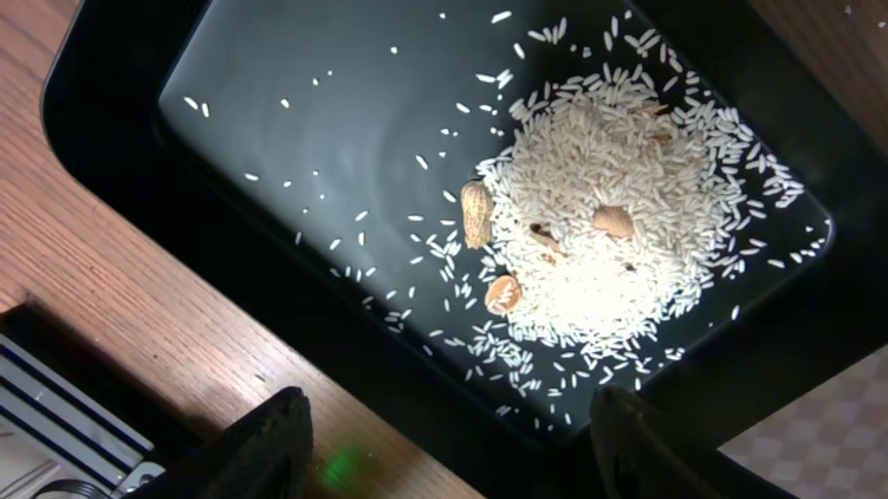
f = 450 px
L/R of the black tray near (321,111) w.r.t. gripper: Left.
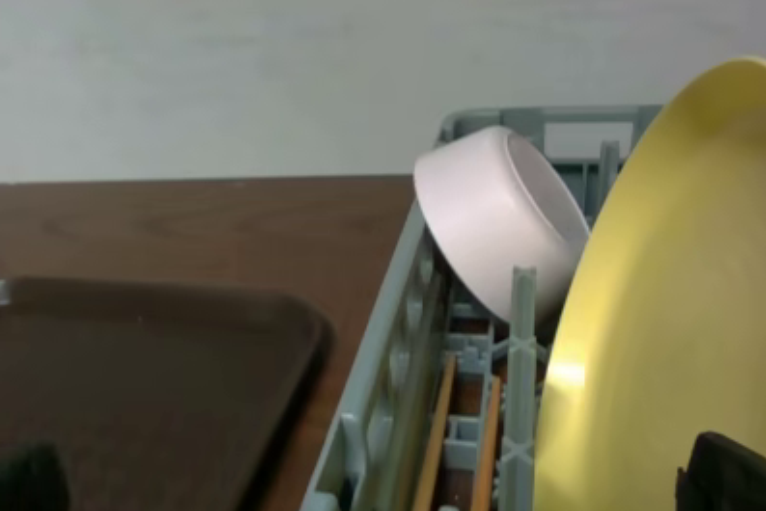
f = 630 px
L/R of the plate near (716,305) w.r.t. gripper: Right.
